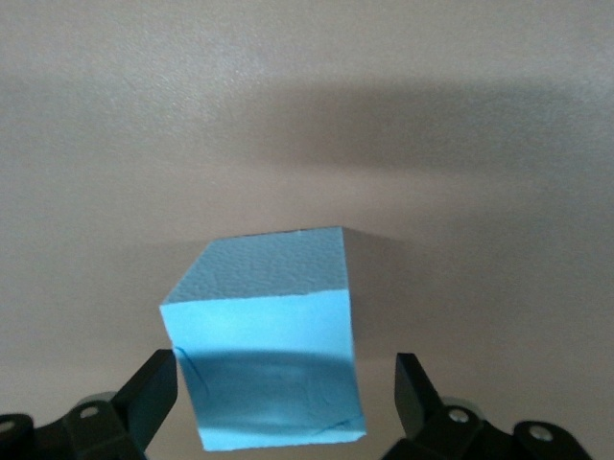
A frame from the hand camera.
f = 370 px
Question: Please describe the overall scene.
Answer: A blue block rests on a plain, greyish-beige surface. Two black gripper fingers extend into view from the lower left and lower right, on either side of the block. Soft shadows fall across the surface and the lower part of the block.

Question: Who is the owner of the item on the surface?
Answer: The photograph cannot tell.

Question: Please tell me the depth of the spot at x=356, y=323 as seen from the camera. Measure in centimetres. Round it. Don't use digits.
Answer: seventeen centimetres

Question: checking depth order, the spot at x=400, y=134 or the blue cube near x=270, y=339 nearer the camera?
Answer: the blue cube near x=270, y=339

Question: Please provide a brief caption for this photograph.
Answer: Object between two gripper fingers

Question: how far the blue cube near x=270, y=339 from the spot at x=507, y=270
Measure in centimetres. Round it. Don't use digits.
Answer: eleven centimetres

